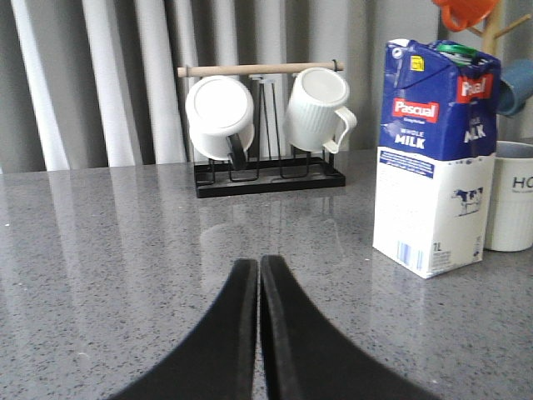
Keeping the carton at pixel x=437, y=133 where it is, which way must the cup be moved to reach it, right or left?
Right.

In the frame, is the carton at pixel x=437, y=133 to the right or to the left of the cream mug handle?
Right.

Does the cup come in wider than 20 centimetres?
No.

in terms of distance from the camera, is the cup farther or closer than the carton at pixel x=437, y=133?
Farther.

